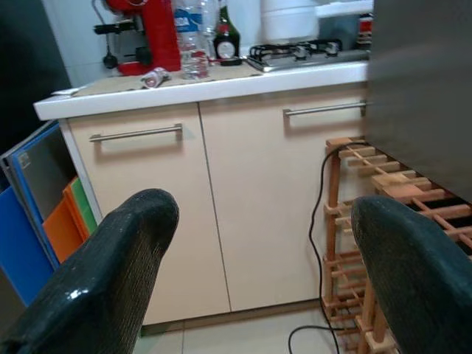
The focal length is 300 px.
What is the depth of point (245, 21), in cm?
106.2
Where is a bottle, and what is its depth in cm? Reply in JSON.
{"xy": [187, 10], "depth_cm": 62.1}
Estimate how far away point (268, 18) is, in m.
0.904
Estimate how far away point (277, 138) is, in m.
0.696
